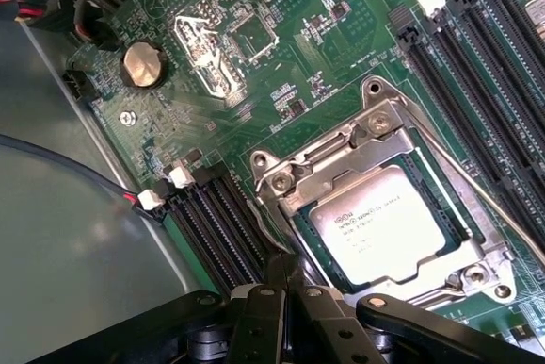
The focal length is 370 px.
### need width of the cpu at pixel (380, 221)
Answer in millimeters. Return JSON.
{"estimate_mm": 42}

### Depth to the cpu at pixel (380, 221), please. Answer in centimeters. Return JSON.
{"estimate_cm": 14.7}

